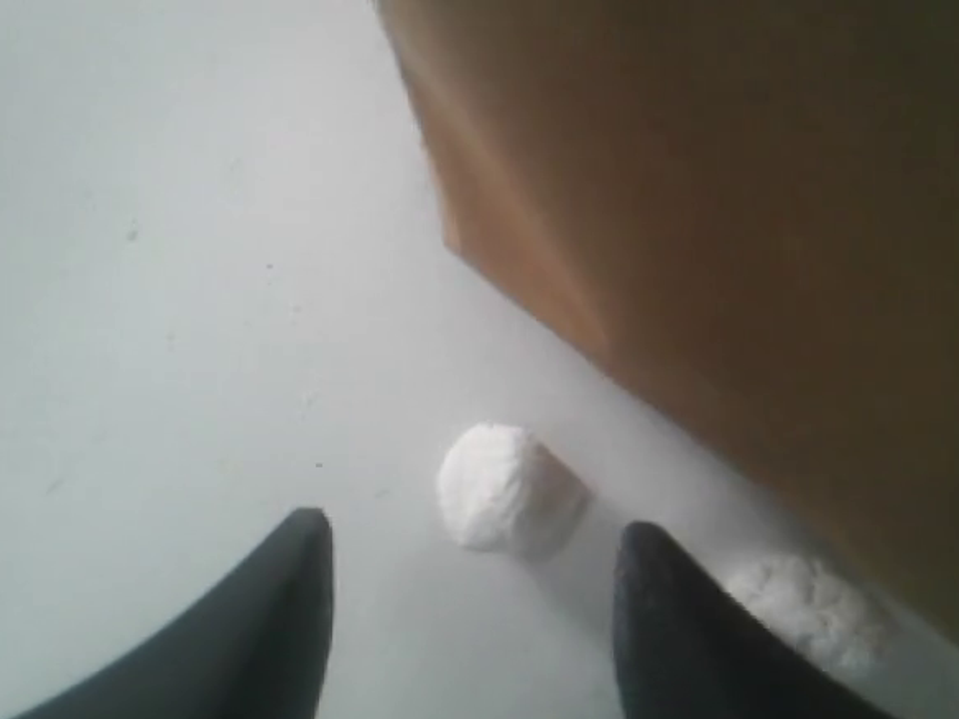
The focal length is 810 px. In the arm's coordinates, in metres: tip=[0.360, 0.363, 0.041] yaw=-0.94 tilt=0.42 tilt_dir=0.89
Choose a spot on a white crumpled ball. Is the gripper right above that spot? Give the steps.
White crumpled ball: at (512, 486)
Spot straight below the gripper: (481, 556)
Offset right in the picture ≈ 0.005 m
Offset up in the picture ≈ 0.012 m
Picture right, in the arm's axes = (cos(yaw), sin(yaw)) = (cos(-0.94), sin(-0.94)) = (0.590, -0.808)
Picture up, in the arm's axes = (-sin(yaw), cos(yaw)) = (0.808, 0.590)
Move = offset right * picture right + offset up * picture up = 0.005 * (0.590, -0.808) + 0.012 * (0.808, 0.590) = (0.013, 0.003) m
New position = tip + move = (0.360, 0.363) + (0.013, 0.003) = (0.373, 0.366) m
Distance to move = sqrt(0.013^2 + 0.003^2) = 0.013 m
Lined up (within 0.02 m)? 0.013 < 0.02, so yes
